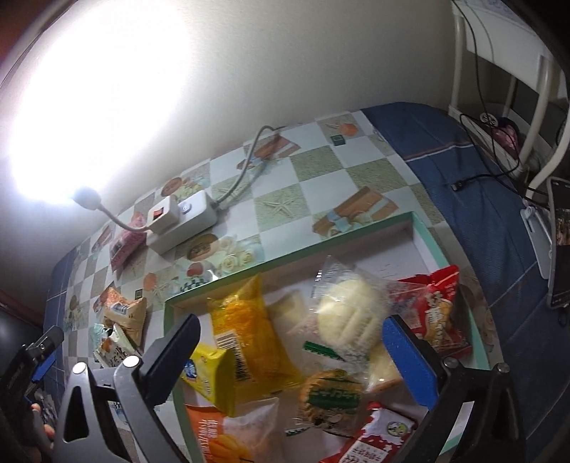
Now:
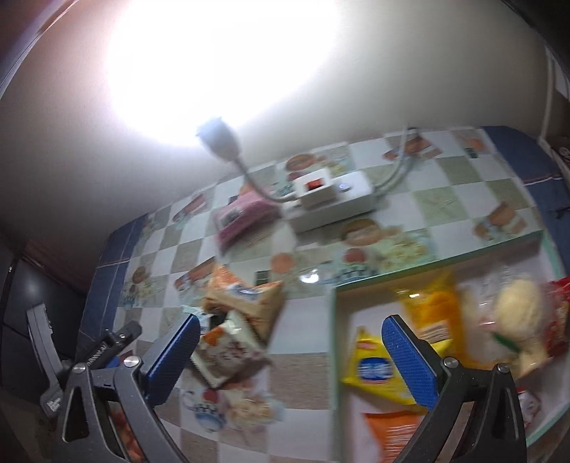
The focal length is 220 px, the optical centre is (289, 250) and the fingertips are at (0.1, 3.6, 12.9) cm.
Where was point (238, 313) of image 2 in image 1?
[118, 325]
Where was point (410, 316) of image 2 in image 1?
[212, 324]
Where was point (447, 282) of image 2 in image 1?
[250, 290]
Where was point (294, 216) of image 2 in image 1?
[151, 242]
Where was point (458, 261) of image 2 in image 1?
[272, 266]
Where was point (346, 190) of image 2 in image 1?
[186, 211]
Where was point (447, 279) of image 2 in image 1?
[250, 287]
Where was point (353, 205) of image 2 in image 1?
[193, 224]
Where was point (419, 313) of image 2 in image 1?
[216, 321]
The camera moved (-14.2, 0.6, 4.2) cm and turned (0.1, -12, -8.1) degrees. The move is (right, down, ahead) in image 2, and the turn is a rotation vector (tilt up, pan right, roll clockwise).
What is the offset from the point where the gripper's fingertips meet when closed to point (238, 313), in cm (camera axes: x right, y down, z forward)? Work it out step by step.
Same point in image 1: (118, 325)
Lens distortion: too large to triangulate
Estimated depth ≈ 22.3 cm
Right of the camera ≈ -5.4 cm
Down from the camera ≈ 6.6 cm
Offset = (right, down, depth) - fingertips = (-5.4, 6.6, 22.3) - (0.1, 3.6, 12.9) = (-5.5, 3.0, 9.4) cm
Would closing now pinch that exact spot? no
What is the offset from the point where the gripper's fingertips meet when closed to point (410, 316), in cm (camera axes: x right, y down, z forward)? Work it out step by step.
Same point in image 1: (212, 324)
Lens distortion: too large to triangulate
Estimated depth ≈ 15.9 cm
Right of the camera ≈ 10.2 cm
Down from the camera ≈ 5.5 cm
Offset = (right, down, depth) - fingertips = (10.2, 5.5, 15.9) - (0.1, 3.6, 12.9) = (10.1, 1.9, 3.0) cm
Would closing now pinch that exact spot? no
